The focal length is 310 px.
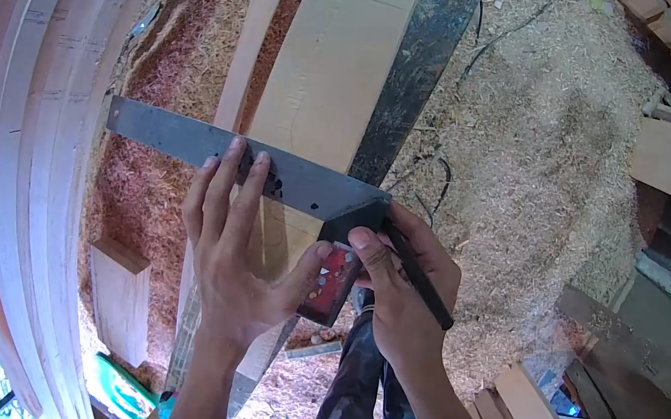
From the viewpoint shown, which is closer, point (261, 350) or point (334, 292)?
point (334, 292)

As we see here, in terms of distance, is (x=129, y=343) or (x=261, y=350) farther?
(x=129, y=343)

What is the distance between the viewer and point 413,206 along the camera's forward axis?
0.811 metres

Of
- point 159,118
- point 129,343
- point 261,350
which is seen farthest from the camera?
point 129,343

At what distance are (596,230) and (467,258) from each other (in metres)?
0.463

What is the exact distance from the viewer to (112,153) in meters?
0.694

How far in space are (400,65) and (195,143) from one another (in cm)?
18.9

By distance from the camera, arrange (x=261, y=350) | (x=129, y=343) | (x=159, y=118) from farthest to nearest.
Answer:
(x=129, y=343)
(x=261, y=350)
(x=159, y=118)

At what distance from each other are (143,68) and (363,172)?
777 millimetres

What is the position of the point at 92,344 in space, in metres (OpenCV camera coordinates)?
(-1.500, 0.820, 1.320)

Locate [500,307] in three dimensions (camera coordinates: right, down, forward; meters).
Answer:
(0.518, 0.294, 0.817)

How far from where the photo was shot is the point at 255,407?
1150 millimetres

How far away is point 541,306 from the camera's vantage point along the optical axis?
781 mm

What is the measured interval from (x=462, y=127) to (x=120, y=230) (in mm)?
1001

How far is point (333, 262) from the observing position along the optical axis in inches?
9.53

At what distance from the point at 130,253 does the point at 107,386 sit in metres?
1.162

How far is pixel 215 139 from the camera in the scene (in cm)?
23.8

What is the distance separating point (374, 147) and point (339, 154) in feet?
0.162

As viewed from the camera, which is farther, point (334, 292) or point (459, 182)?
point (459, 182)

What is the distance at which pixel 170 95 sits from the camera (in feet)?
2.169

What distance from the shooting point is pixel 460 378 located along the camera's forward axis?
900mm

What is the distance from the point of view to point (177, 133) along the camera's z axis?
244 millimetres

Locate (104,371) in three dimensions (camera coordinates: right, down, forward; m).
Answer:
(-1.191, 0.828, 1.080)
